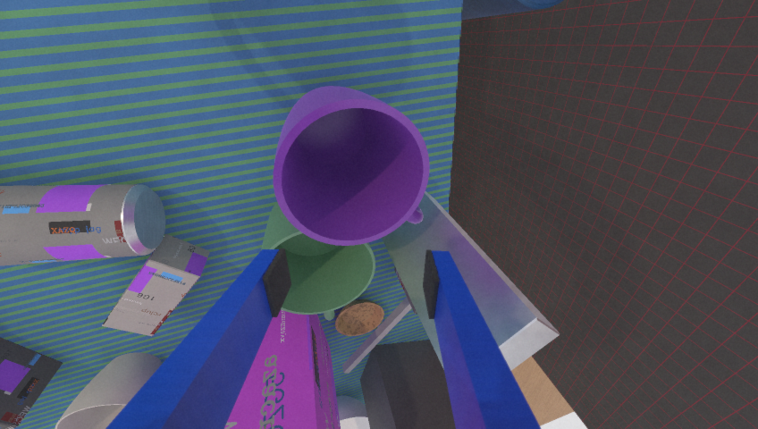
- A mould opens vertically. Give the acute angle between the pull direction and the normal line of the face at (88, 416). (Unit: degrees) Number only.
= 80
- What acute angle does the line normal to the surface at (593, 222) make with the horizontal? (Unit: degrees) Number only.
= 0
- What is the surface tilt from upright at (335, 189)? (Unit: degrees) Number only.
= 5
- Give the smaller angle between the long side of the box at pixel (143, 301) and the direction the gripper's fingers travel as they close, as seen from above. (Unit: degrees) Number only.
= 46
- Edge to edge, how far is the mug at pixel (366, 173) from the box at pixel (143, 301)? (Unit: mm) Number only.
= 128
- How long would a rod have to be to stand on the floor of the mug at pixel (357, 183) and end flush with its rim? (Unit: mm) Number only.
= 105
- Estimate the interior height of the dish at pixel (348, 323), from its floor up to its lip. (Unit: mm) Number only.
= 12
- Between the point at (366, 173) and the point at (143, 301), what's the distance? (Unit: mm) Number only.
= 218
